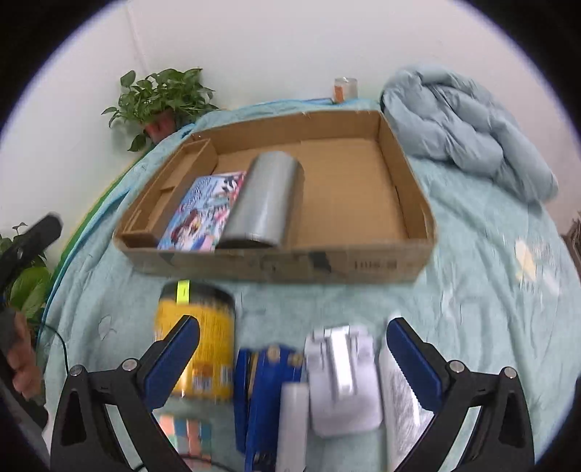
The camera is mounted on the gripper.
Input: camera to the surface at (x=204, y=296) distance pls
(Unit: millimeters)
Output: The surface at (x=204, y=296) sits 182 millimeters from the camera.
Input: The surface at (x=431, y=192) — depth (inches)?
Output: Looking through the camera, the surface at (x=431, y=192) is about 12.1 inches away.
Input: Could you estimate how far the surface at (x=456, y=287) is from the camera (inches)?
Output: The distance from the camera to the surface at (x=456, y=287) is 8.2 inches.
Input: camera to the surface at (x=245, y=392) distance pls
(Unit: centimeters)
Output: The surface at (x=245, y=392) appears at a camera distance of 16.9 centimeters.
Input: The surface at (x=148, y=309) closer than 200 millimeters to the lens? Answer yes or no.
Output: no
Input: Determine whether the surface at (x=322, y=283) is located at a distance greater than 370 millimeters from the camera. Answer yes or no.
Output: no
